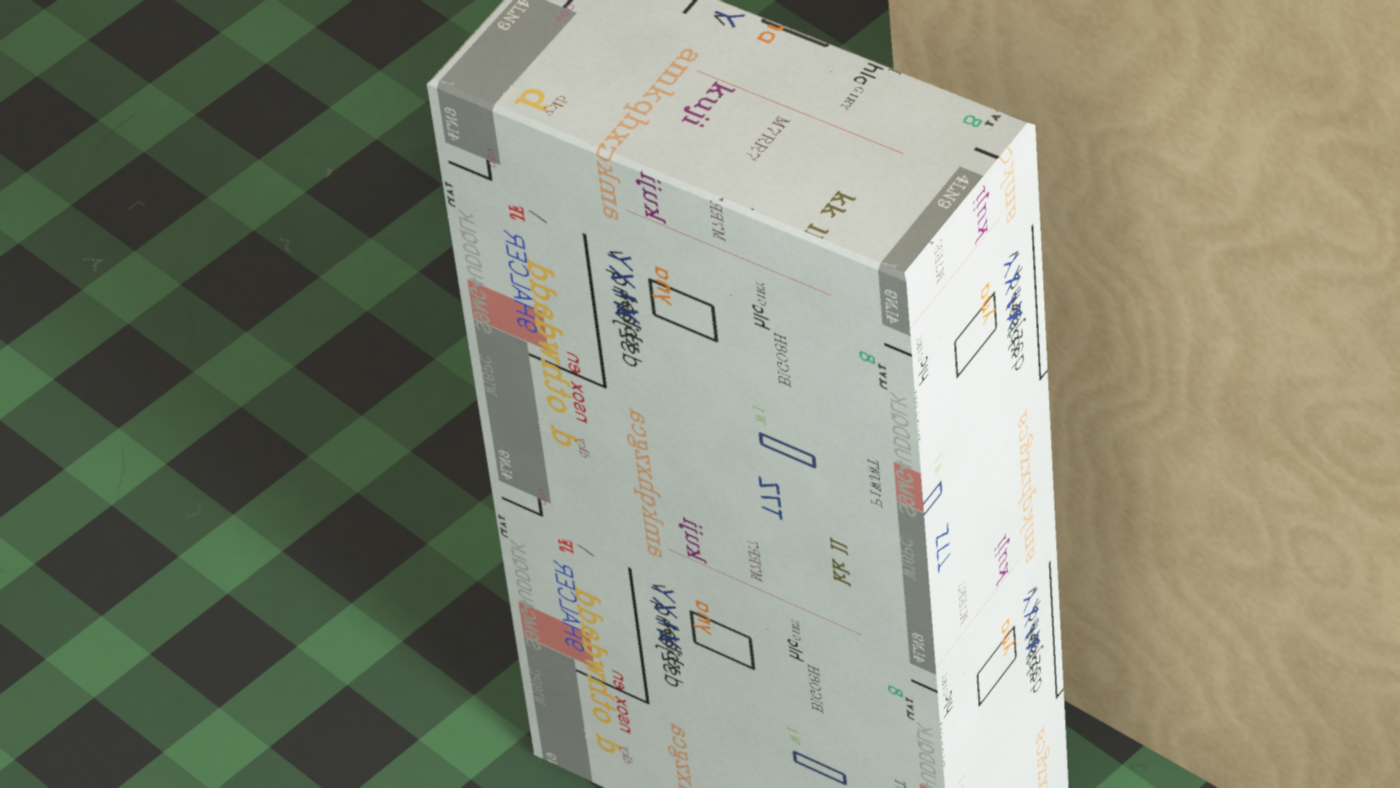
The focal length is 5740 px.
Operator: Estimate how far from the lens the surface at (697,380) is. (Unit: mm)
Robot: Approx. 887mm.
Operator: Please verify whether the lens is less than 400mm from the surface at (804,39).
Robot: No.
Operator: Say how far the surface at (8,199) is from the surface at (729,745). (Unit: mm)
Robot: Approx. 219mm.
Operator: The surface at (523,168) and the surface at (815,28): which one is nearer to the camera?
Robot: The surface at (523,168).
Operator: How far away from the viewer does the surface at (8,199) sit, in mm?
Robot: Approx. 1098mm.
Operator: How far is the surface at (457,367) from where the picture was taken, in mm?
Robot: Approx. 1059mm.
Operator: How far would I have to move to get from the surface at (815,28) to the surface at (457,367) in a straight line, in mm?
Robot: Approx. 108mm.
